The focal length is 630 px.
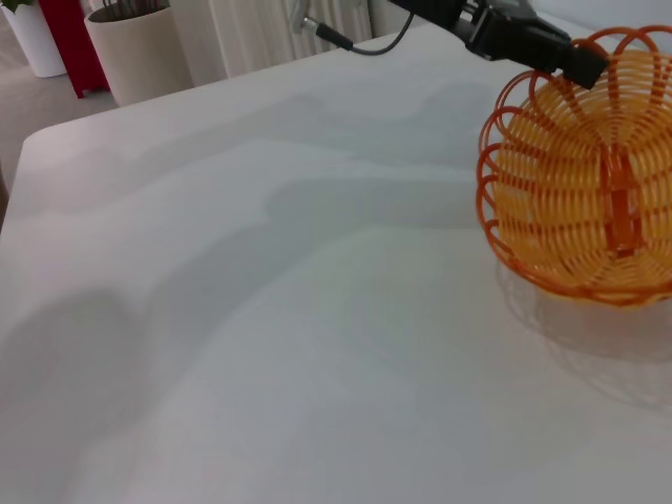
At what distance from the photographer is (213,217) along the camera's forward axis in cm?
48.0

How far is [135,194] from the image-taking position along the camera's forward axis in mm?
535

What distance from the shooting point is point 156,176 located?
555mm

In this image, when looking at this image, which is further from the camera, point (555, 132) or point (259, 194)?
point (259, 194)

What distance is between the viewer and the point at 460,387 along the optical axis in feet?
1.001

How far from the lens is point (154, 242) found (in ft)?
1.528

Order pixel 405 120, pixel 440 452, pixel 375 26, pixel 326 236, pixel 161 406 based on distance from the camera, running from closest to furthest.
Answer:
pixel 440 452, pixel 161 406, pixel 326 236, pixel 405 120, pixel 375 26

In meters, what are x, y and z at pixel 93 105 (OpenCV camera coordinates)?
(-0.978, -0.582, 2.519)

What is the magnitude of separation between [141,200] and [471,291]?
29.6cm

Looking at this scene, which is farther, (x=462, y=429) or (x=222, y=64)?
(x=222, y=64)

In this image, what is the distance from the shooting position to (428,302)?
359mm

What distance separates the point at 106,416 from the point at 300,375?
0.102 m

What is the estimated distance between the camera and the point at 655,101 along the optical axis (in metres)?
0.333

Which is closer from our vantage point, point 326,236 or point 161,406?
point 161,406

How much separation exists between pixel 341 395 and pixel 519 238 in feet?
0.414

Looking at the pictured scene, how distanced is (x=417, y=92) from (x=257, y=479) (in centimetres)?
42.9

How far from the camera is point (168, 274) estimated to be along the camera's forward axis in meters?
0.428

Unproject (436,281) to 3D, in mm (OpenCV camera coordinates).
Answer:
(55, 17, 373)

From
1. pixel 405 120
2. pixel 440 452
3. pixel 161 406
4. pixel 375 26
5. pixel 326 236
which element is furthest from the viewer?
pixel 375 26

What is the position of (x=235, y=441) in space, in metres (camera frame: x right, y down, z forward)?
(-0.051, 0.089, 0.302)

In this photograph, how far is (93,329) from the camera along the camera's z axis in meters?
0.392

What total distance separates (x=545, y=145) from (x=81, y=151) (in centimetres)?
46.8

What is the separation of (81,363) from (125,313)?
4.4 cm
